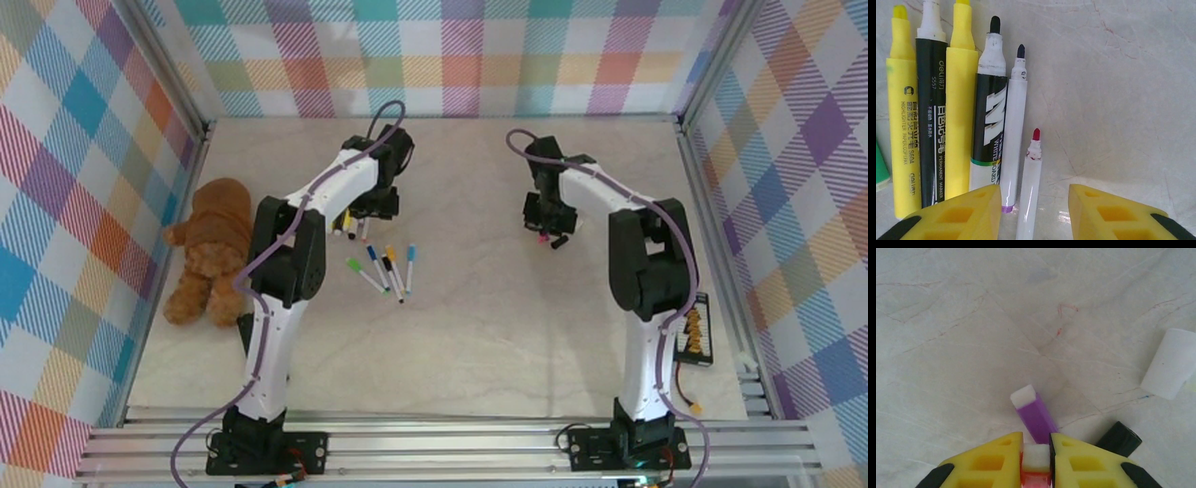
How far are the fingers' ends from the white-and-red cap at (1036, 457)? 20 mm
